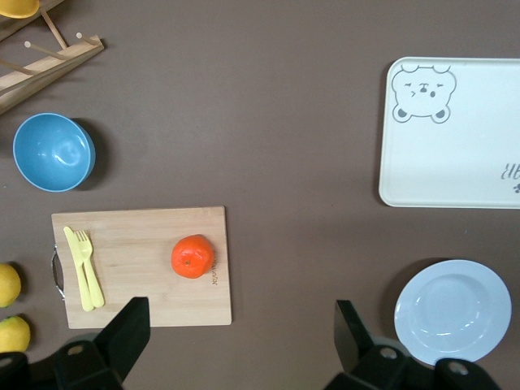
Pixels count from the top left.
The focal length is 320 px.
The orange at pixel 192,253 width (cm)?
approx. 7 cm
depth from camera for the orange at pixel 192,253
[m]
approx. 0.54 m
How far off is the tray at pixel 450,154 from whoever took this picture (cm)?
approx. 58 cm
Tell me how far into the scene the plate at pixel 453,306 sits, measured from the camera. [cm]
approx. 62 cm
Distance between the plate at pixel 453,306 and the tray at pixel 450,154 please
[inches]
approx. 12 in
